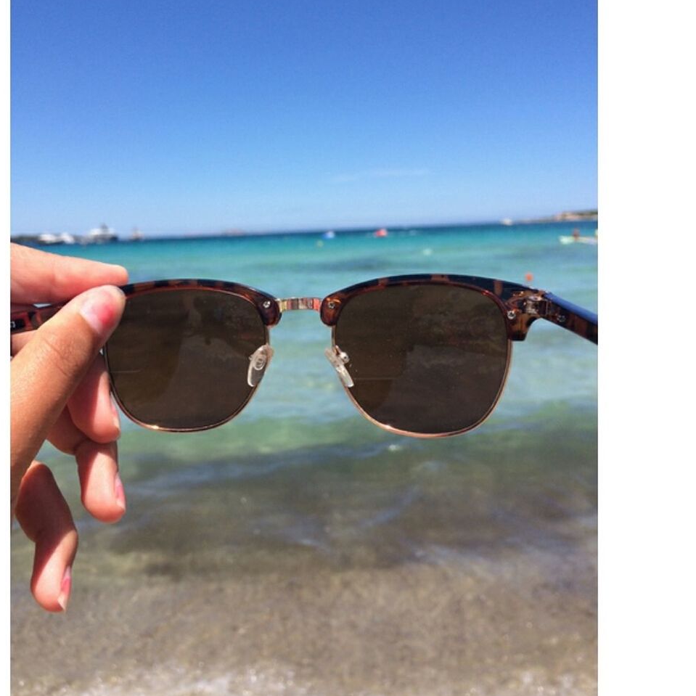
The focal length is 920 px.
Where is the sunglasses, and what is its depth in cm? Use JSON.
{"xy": [372, 346], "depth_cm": 29.6}
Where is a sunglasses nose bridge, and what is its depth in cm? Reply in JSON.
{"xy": [298, 303], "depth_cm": 28.8}
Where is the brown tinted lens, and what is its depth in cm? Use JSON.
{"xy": [424, 356], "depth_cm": 29.8}
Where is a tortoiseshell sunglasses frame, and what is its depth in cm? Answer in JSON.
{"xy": [334, 302], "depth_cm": 28.9}
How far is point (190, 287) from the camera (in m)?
0.279
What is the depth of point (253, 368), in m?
0.290
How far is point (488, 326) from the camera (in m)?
0.285
